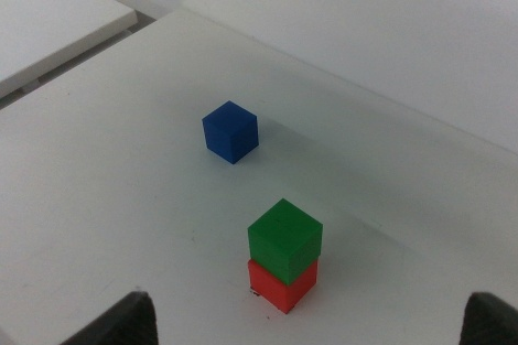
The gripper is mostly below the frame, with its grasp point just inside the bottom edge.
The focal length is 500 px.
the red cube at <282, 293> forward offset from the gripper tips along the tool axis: 32.5 centimetres
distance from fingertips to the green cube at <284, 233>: 33.2 centimetres
